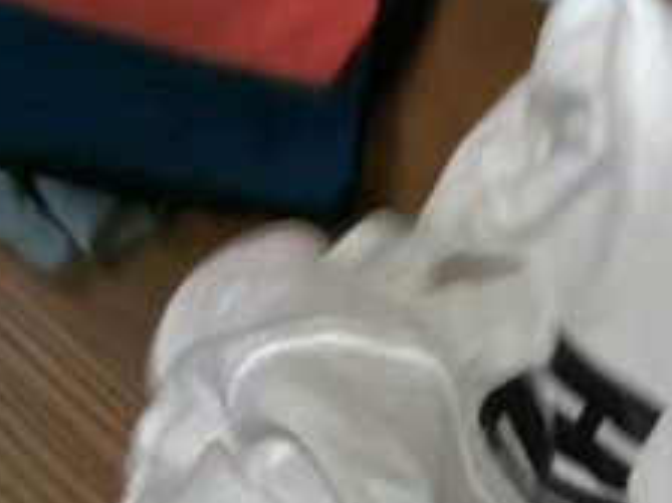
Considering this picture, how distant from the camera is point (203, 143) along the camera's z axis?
0.310 meters

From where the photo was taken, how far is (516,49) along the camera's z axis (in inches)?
16.89

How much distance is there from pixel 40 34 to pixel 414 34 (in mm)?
185

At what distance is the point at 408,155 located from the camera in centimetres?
41.2

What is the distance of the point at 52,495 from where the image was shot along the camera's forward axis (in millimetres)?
368

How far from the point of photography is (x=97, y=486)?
0.372 m

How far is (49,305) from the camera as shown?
376mm

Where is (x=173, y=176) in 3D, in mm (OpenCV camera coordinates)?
(-52, -25, 322)

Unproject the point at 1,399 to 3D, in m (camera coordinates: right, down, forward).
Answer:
(-0.123, 0.054, 0.369)

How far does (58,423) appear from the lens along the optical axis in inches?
14.63

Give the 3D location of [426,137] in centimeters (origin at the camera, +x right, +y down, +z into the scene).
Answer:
(3.9, -4.9, 41.5)

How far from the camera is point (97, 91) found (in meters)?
0.290

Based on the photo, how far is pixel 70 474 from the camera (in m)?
0.371
